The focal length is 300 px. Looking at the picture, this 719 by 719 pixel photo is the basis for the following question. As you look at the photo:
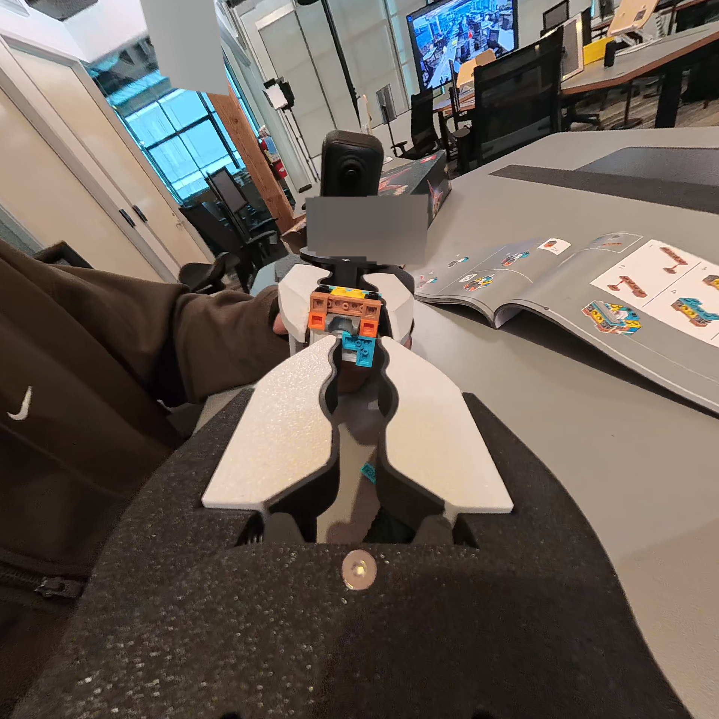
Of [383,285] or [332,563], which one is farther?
[383,285]

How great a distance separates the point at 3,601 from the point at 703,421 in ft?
1.39

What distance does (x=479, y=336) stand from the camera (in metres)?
0.28

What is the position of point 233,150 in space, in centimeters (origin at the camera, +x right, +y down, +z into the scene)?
(-200.1, -332.1, 479.0)

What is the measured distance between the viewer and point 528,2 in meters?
4.77

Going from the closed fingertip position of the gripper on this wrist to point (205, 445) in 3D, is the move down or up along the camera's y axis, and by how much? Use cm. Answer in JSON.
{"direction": "down", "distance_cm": 3.0}

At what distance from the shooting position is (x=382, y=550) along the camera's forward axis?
53mm

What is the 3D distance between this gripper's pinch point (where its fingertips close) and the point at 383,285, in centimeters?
6.8

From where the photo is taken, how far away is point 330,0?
4573mm

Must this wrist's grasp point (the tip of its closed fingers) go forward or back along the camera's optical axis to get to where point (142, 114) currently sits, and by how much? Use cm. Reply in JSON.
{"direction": "forward", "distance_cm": 413.9}

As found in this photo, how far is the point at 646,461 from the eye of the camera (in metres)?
0.16

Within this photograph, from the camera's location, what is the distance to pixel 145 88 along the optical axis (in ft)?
13.20

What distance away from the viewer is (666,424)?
17.0 cm

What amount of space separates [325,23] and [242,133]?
4.29 m

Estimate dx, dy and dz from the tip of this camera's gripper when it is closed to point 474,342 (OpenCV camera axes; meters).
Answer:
(0.106, -0.008, 0.133)

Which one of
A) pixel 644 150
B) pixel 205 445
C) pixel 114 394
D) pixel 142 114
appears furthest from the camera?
pixel 142 114

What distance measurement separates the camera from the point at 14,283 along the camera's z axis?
257mm

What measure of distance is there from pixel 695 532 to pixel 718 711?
6.0 cm

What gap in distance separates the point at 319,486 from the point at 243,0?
6911 mm

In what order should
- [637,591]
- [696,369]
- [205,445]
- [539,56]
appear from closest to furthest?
[205,445], [637,591], [696,369], [539,56]

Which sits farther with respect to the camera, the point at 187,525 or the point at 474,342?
the point at 474,342

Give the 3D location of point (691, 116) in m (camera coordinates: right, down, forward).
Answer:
(2.858, -2.092, 2.595)

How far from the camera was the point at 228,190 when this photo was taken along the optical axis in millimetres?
2432

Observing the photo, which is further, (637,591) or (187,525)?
(637,591)

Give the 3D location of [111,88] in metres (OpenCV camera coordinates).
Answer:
(-3.025, -3.304, 3.679)

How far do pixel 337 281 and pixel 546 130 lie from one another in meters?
2.44

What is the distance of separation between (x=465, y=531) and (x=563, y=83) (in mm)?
2972
